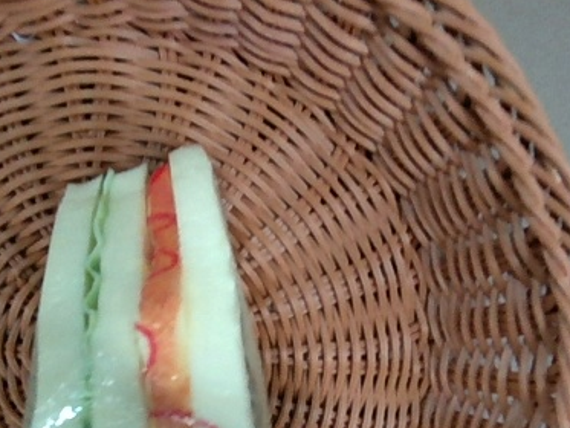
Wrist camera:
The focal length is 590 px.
Farther one, the sandwich near (x=155, y=411) or point (x=25, y=312)? Format: JSON
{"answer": "point (x=25, y=312)"}
I'm trying to figure out if point (x=255, y=243) or point (x=433, y=11) is closer to the camera. Which? Format: JSON
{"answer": "point (x=433, y=11)"}
Compared to point (x=187, y=332), how much farther from the lens is point (x=233, y=98)? Use cm. Format: JSON
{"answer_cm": 6.1}
Can you tell how far point (x=318, y=116) is from the camera? Use cm. Format: JSON
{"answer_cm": 20.1}
How far does point (x=29, y=274) lie from the point of view of this shot? Use cm. Format: JSON
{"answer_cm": 19.6}
